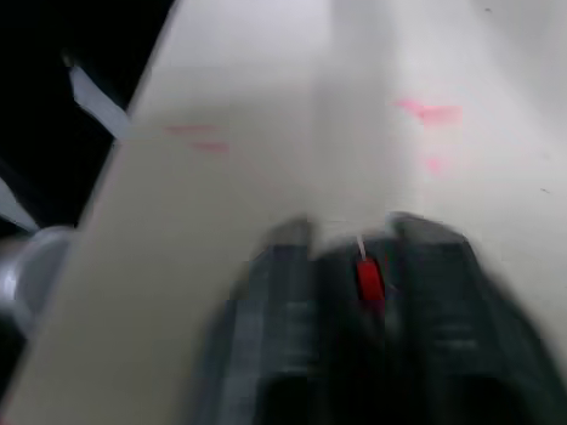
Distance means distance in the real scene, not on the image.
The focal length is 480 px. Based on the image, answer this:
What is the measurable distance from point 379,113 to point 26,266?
258mm

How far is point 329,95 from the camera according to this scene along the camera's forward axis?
0.189 m

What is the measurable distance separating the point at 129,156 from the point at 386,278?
15.2cm

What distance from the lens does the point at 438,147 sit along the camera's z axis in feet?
0.522

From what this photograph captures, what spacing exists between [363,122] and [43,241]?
0.257m

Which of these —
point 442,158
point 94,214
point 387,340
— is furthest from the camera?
point 94,214

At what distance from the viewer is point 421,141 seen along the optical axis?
16.3 cm

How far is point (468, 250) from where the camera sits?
0.248 feet

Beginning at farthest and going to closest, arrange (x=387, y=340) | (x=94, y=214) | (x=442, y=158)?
(x=94, y=214), (x=442, y=158), (x=387, y=340)

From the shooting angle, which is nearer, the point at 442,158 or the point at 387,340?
the point at 387,340

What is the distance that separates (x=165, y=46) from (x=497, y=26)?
160mm

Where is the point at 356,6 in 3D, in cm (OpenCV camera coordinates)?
(3.4, -9.7, 22.0)

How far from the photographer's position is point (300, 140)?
0.178 meters

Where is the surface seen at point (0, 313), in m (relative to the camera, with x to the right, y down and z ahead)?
(-0.176, 0.063, 0.306)

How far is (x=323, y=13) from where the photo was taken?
8.79 inches

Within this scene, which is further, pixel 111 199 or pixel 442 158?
pixel 111 199

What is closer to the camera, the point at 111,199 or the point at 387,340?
the point at 387,340

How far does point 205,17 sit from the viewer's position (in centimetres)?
25.2

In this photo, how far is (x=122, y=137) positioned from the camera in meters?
0.212

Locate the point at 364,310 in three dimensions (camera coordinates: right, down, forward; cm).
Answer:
(1.3, 1.6, 7.8)

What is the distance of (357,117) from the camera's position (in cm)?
17.8

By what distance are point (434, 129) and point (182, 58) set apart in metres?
0.133
